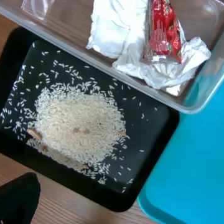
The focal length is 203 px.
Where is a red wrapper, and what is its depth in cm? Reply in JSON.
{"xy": [162, 28], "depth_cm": 26.7}
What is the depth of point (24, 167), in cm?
34.5
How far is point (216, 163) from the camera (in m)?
0.328
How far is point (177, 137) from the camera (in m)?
0.326
